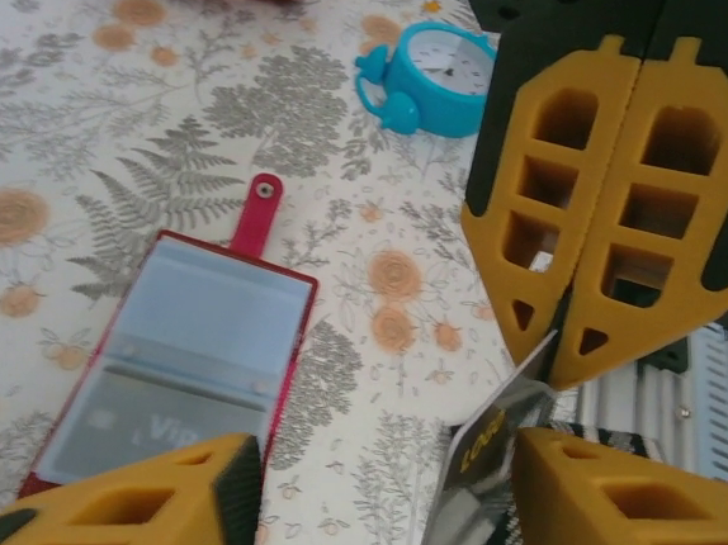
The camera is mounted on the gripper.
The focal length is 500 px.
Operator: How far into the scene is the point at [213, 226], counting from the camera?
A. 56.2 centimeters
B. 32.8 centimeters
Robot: B
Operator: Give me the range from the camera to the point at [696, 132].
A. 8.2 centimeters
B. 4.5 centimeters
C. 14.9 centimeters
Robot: A
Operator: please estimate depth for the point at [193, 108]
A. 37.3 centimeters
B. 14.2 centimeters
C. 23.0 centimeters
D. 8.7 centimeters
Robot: A
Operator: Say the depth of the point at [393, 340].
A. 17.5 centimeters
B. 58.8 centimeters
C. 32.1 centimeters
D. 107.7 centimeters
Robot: C
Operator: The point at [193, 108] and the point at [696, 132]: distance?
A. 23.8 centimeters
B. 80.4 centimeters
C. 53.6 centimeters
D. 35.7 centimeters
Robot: D
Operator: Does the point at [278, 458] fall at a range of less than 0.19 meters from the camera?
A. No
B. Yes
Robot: A
